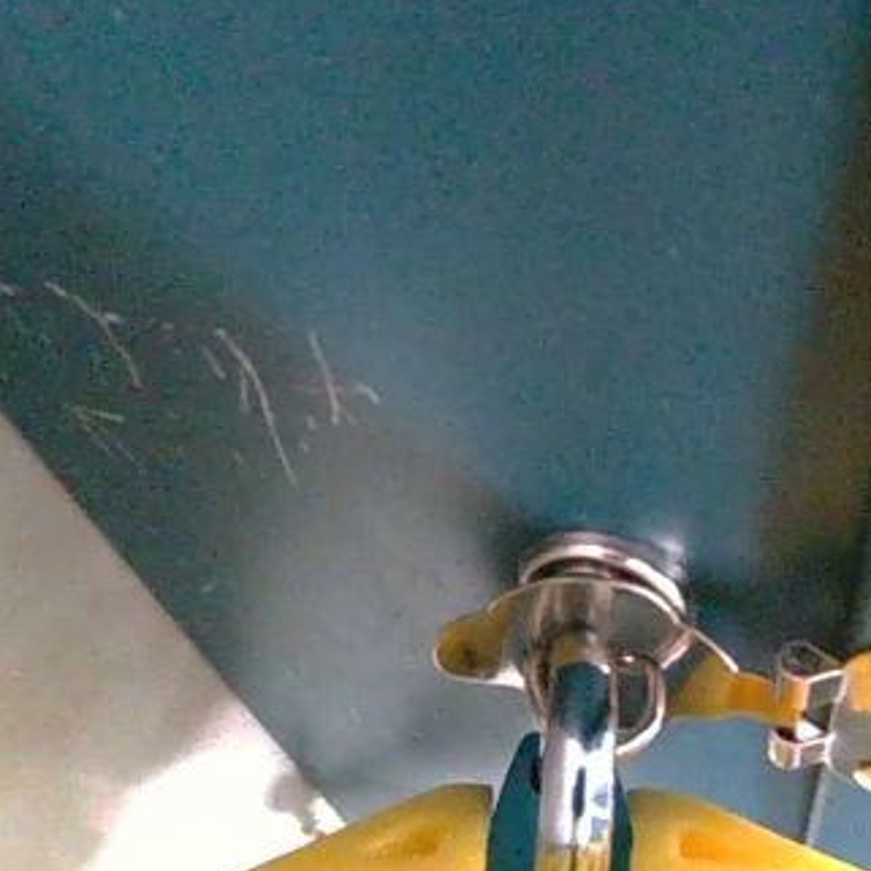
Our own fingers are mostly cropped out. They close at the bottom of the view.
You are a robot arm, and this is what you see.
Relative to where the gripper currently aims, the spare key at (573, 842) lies 1 mm to the right and 21 mm up.
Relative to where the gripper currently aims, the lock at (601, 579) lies 3 mm to the right and 33 mm up.
